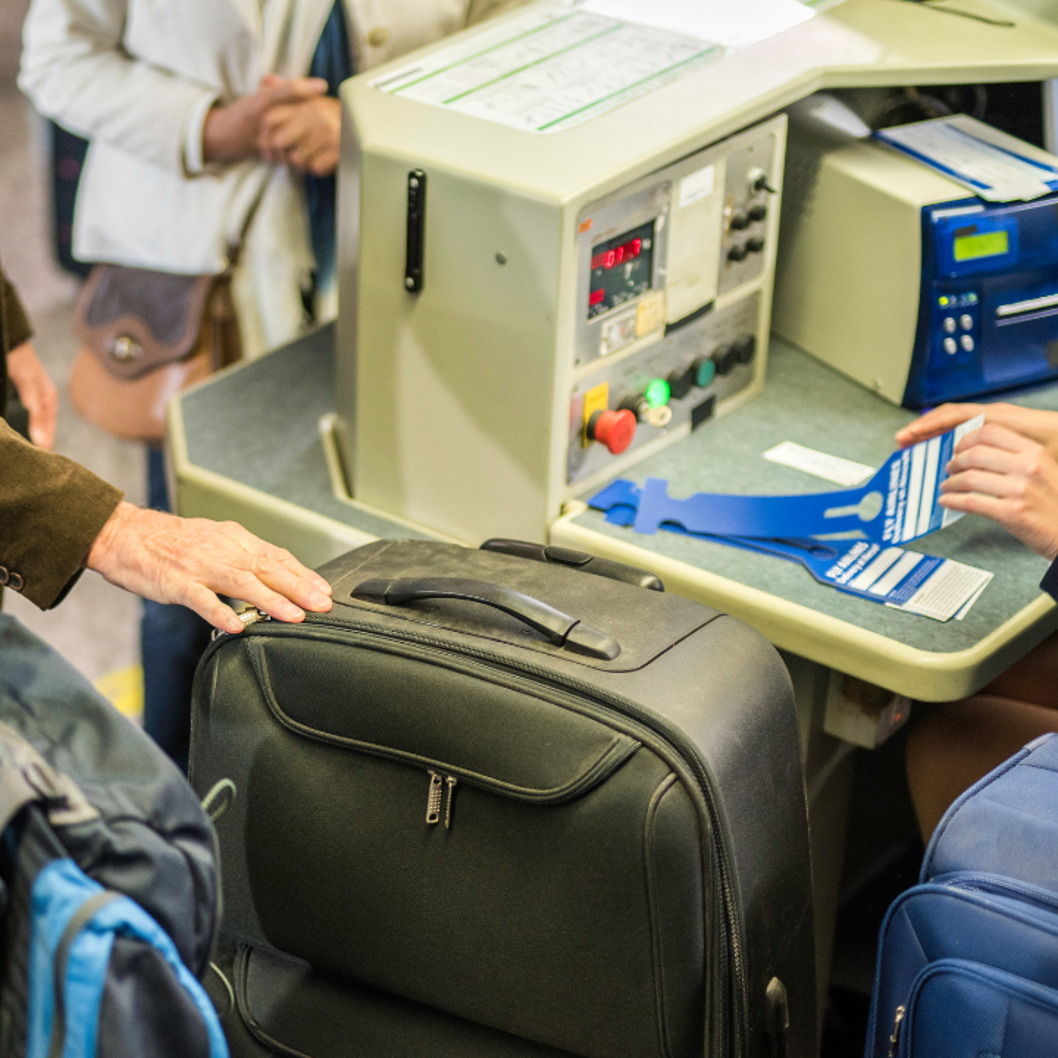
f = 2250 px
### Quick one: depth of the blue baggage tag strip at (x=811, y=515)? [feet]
6.2 feet

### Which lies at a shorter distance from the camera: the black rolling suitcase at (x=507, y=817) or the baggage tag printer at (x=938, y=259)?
The black rolling suitcase

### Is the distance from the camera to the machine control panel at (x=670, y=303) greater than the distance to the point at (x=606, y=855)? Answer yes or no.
Yes

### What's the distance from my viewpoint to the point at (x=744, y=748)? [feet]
5.3 feet

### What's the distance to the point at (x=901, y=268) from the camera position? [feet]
6.7 feet

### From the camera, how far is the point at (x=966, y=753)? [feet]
6.6 feet

